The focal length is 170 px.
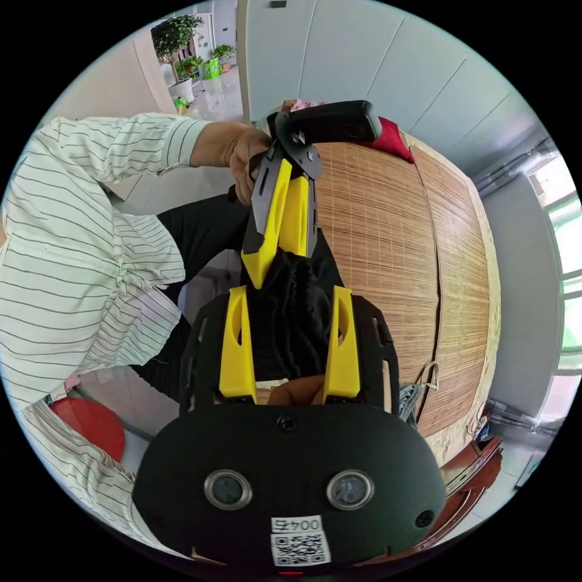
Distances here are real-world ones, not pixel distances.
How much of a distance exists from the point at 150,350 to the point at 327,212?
0.778 m

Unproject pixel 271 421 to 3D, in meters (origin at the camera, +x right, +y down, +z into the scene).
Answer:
(-0.006, 0.041, 0.046)

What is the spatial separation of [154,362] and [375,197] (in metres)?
1.085

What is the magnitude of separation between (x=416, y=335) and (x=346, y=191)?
714mm

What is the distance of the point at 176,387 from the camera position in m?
0.437

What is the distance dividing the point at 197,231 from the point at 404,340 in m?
0.921

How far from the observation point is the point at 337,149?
0.650m

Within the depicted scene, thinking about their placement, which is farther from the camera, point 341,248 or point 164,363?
point 341,248

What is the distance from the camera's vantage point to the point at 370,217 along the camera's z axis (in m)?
0.638

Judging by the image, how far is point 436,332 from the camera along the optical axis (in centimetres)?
64.8

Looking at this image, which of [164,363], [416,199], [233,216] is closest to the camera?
[164,363]

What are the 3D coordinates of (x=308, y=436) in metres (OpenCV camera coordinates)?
(0.006, 0.044, 0.042)

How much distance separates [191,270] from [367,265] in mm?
656

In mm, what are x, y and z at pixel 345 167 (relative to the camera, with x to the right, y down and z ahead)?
(259, -605, 644)

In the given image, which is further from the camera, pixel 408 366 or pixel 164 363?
pixel 408 366

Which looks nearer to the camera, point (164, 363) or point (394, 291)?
point (164, 363)

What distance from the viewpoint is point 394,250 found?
64.3 cm

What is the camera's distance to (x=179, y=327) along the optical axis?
49.3 centimetres

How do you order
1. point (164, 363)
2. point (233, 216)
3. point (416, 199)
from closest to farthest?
point (164, 363) < point (233, 216) < point (416, 199)

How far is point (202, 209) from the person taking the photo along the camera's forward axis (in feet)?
1.650

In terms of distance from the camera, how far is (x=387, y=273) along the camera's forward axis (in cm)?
63.3

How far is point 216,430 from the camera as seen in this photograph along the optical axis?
0.042 m

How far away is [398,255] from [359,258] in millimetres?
206
